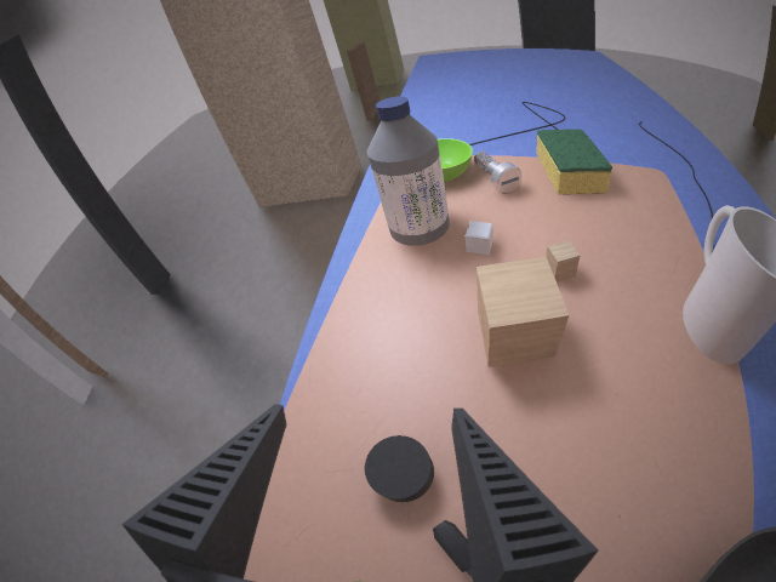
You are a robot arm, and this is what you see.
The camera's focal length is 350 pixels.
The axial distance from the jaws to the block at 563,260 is seven inches.
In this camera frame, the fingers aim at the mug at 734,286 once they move up.
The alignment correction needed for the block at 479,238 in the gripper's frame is four inches to the right and one inch up.
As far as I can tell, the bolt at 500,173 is fifteen inches from the camera.
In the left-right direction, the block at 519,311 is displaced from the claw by four inches to the right.
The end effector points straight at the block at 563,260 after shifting six inches to the right and one inch up.
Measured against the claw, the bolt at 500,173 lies right.
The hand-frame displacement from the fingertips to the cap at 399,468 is one inch to the right, three inches down and two inches forward.
